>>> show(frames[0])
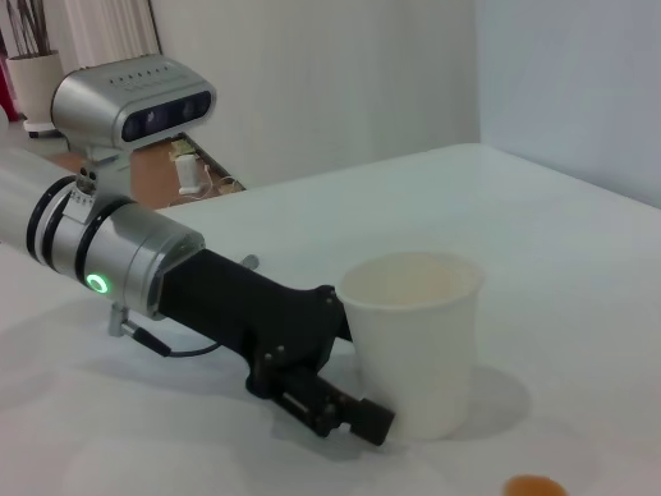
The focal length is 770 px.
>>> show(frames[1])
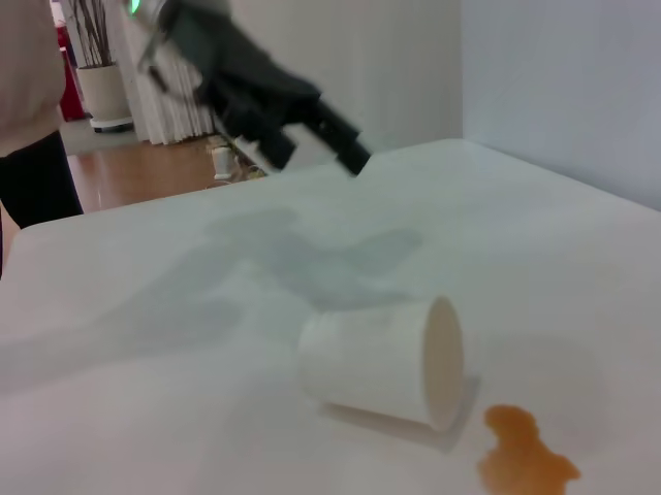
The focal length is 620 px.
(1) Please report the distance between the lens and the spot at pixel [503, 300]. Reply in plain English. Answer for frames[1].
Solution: That's 47.0 cm.
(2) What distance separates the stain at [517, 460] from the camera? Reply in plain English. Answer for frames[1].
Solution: 32.6 cm from the camera.
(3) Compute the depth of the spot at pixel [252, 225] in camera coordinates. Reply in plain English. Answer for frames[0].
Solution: Roughly 71.8 cm.
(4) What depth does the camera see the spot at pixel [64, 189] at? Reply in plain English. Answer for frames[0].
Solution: Looks like 41.0 cm.
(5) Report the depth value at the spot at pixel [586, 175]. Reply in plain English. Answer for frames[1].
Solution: That's 66.1 cm.
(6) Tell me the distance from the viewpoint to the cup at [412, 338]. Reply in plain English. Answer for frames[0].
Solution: Estimated at 35.8 cm.
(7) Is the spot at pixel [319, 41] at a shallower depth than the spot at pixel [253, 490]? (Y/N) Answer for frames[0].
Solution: N
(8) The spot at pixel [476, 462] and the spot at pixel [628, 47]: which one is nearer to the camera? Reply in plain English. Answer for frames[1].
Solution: The spot at pixel [476, 462] is in front.
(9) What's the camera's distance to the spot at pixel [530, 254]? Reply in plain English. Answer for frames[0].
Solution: Roughly 58.0 cm.
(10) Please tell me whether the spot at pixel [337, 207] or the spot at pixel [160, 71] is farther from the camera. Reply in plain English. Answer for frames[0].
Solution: That would be the spot at pixel [337, 207].
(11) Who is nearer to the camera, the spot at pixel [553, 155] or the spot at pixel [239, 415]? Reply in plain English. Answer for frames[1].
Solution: The spot at pixel [239, 415] is nearer the lens.
